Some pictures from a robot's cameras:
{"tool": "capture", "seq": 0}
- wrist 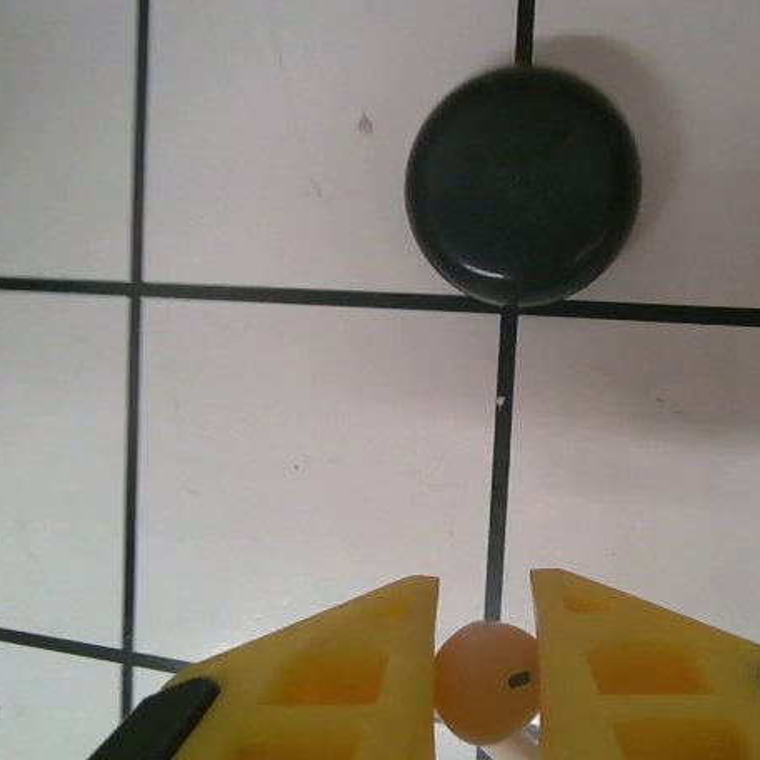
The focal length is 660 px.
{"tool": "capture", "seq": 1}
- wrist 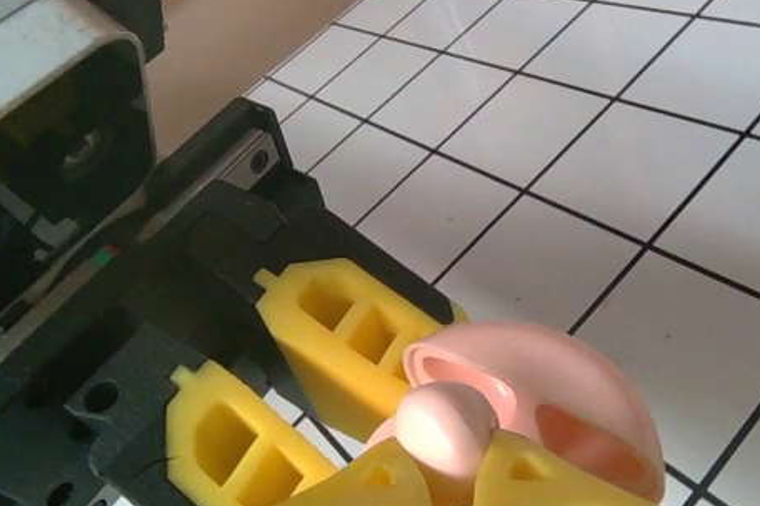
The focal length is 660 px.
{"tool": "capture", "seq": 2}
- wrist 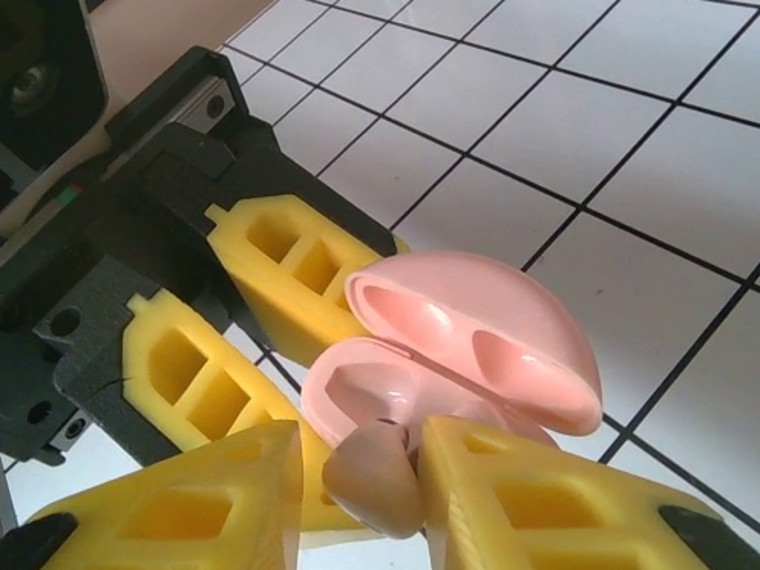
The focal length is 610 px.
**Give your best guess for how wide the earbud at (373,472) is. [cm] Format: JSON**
{"estimate_cm": 1.3}

